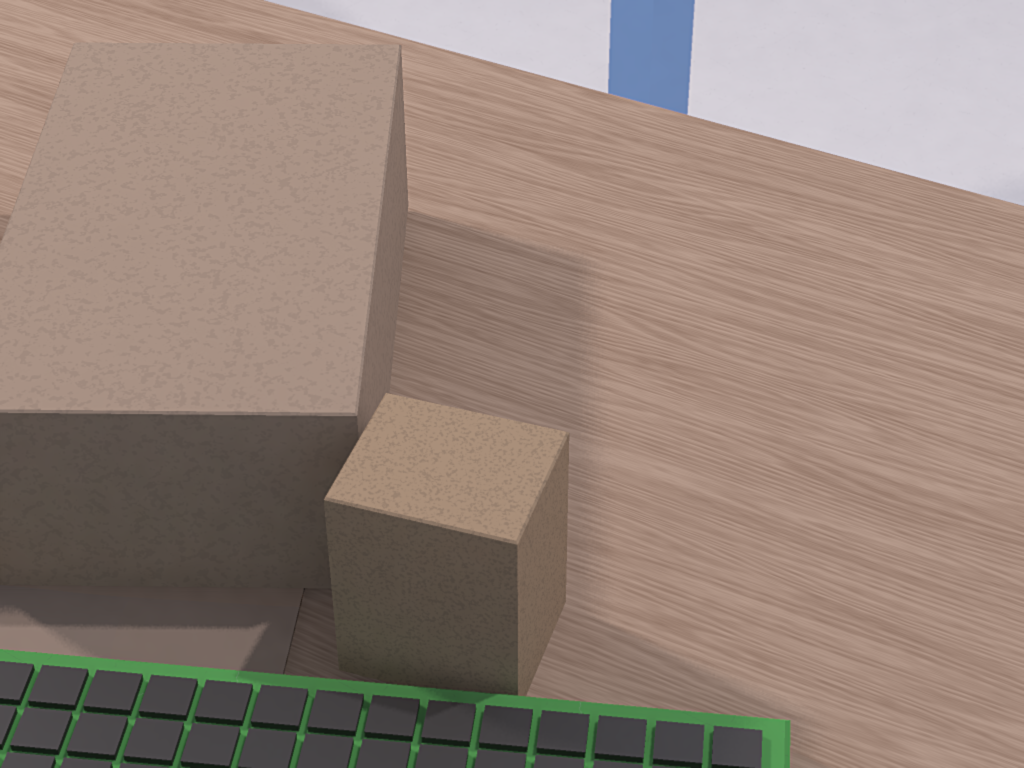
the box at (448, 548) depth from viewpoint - 63.5 cm
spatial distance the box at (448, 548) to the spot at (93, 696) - 13.3 cm
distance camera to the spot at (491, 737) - 64.6 cm
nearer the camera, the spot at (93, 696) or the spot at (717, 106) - the spot at (93, 696)
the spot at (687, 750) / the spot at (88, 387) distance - 23.7 cm
